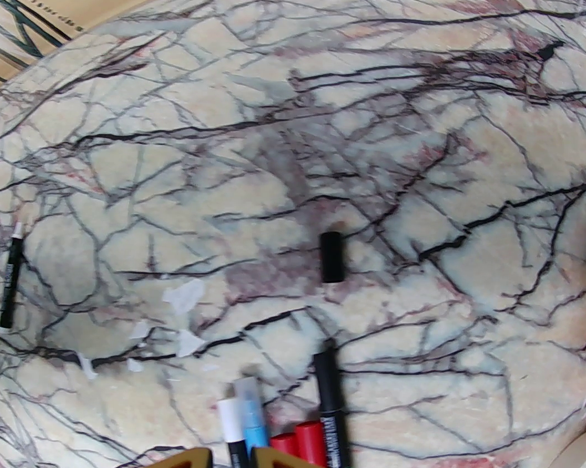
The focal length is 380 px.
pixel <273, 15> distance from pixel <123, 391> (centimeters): 36.9
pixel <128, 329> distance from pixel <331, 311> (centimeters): 16.4
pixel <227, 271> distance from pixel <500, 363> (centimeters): 20.3
